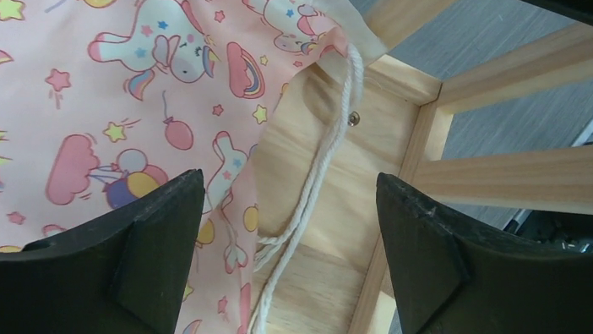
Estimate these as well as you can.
Prompt: How big is the sideways gap from the hand to the slat at (584, 52), and which way (inches)?
Response: 5.4 to the right

Prompt: From the fingertips, how far forward (along the gripper axis) is the slat at (584, 52) (inches)? Digits only.
Response: 2.1

